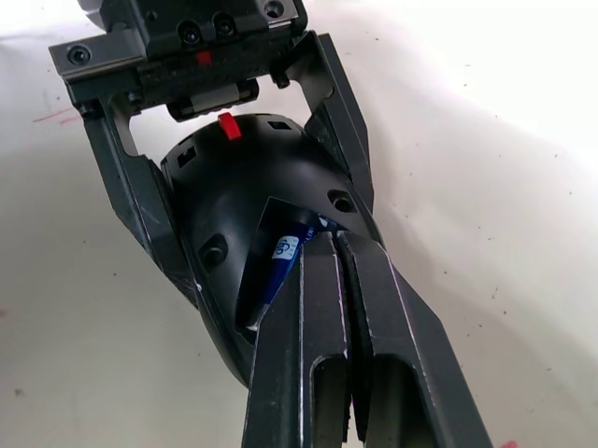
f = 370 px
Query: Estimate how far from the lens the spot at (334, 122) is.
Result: 12.4 centimeters
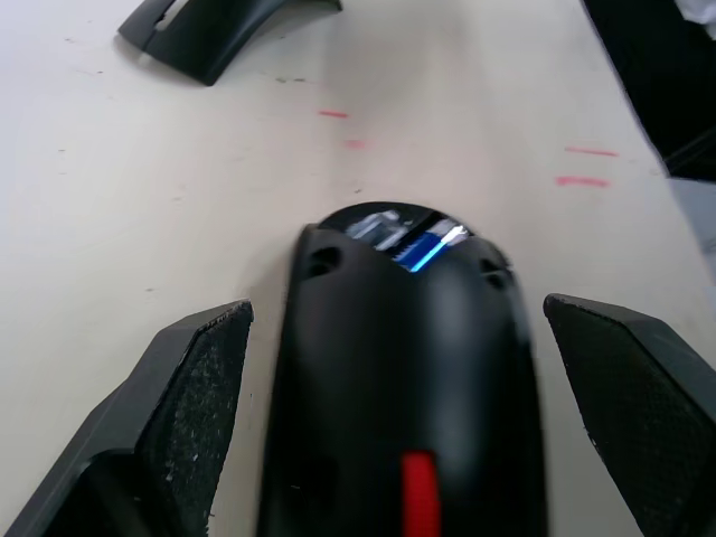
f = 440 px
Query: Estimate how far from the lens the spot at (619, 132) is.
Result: 19.6 centimeters
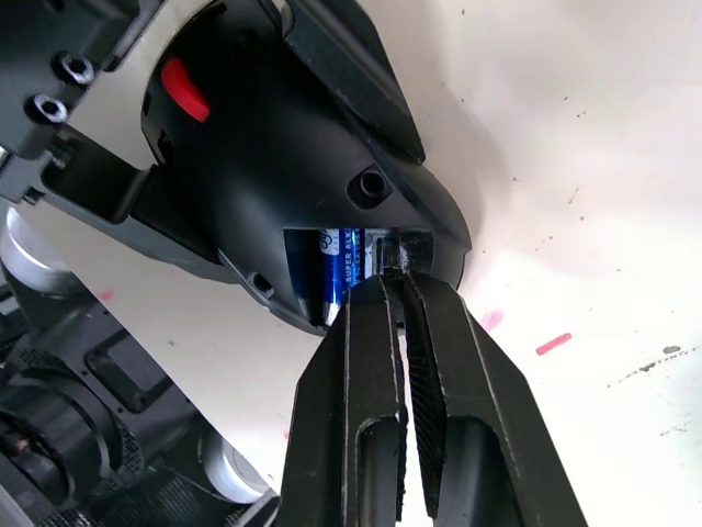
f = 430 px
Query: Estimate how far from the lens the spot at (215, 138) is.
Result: 10.9 centimeters
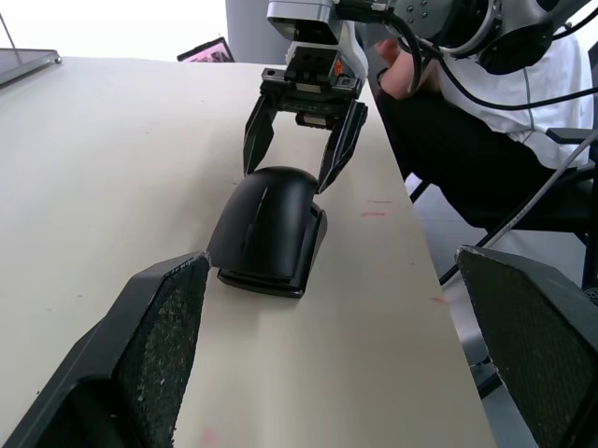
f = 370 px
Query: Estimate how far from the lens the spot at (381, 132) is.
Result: 43.0 centimeters
